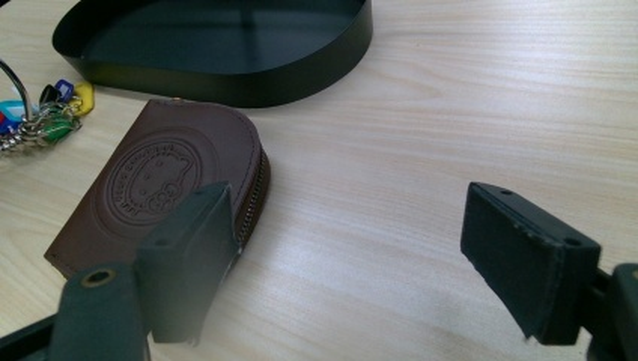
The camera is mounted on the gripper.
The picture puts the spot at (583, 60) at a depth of 19.2 cm.
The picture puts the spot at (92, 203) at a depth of 16.0 cm.
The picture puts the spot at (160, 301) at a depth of 6.7 cm.
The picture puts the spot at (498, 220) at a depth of 7.9 cm.
